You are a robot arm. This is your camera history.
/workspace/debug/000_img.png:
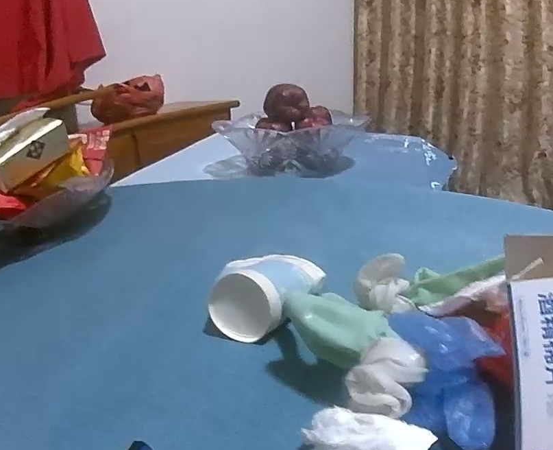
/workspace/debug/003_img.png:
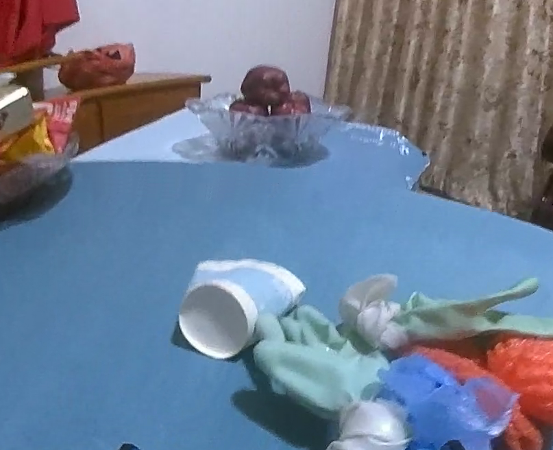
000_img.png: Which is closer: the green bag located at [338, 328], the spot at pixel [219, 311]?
Looks like the green bag located at [338, 328].
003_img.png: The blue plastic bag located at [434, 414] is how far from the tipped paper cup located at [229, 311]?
Straight line: 14 centimetres.
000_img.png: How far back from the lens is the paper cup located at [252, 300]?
The depth is 28 centimetres.
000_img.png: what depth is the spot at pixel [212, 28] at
That's 181 centimetres.
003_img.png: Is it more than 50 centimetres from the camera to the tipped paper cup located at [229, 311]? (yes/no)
No.
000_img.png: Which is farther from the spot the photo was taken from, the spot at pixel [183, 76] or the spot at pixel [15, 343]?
The spot at pixel [183, 76], it's more distant.
